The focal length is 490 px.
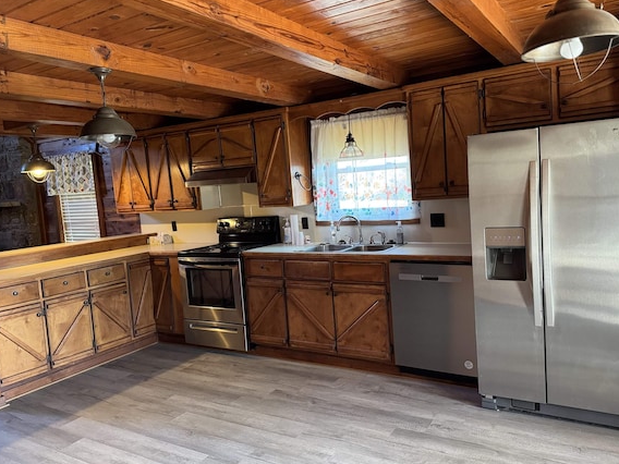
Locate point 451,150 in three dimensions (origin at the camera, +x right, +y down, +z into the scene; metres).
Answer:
(1.07, -0.61, 3.64)

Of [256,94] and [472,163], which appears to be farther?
[256,94]

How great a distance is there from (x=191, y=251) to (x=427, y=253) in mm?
2246

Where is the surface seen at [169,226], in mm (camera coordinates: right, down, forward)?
(-1622, -69, 5663)

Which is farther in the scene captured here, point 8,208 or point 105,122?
point 8,208

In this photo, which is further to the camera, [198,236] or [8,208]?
[8,208]

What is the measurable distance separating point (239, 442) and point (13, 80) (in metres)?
2.77

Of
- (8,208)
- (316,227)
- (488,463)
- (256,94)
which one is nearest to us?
(488,463)

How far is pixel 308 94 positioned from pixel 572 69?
2167 millimetres

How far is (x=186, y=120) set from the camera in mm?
5232

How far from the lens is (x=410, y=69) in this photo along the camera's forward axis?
3876mm

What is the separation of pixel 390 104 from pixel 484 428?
258cm

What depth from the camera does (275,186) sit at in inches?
178

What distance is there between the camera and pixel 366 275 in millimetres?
3779

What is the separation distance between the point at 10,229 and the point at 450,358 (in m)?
6.61

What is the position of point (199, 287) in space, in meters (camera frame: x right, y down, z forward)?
(-1.04, 0.52, 4.64)

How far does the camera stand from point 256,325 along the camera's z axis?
4.38m

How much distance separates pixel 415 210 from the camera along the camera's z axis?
162 inches

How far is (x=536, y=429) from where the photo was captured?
2.87 metres

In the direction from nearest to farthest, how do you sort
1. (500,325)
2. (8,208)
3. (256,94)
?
1. (500,325)
2. (256,94)
3. (8,208)

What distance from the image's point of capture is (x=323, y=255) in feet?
13.0

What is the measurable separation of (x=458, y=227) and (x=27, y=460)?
3.36 meters

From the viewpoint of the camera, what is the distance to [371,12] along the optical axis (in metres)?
2.55
